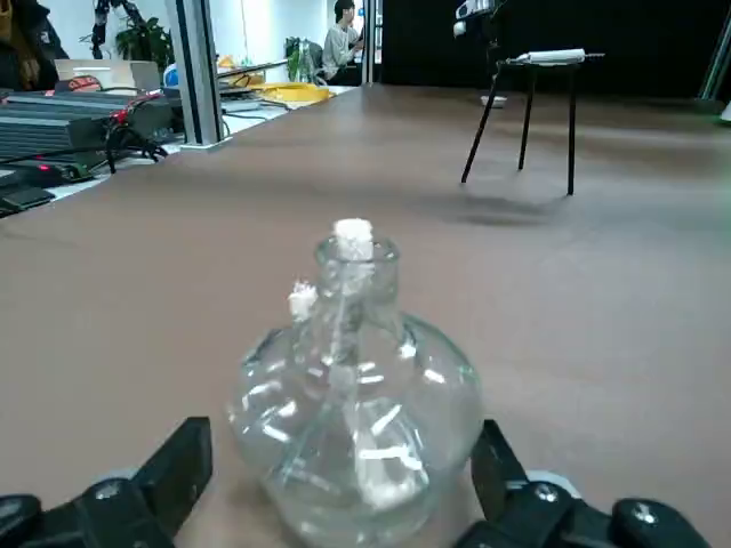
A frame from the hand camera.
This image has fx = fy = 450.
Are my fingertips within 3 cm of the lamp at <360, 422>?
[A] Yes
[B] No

B

